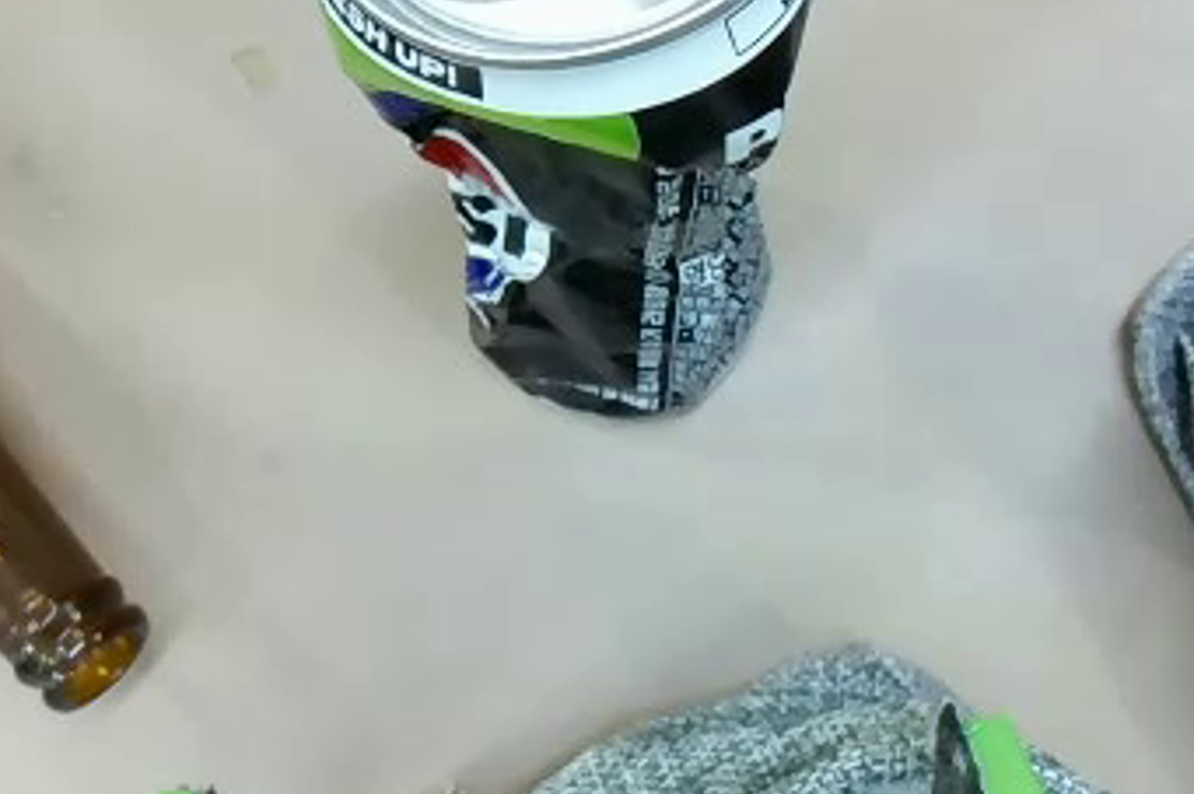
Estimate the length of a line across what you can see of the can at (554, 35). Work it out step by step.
Actual size ≈ 4.9 cm
Edge pixels: (325, 19), (797, 53)
Size in the image = √((797 − 325)² + (53 − 19)²) = 473 px
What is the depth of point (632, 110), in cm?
12.0
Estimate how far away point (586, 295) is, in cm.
18.5
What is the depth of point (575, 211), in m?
0.153
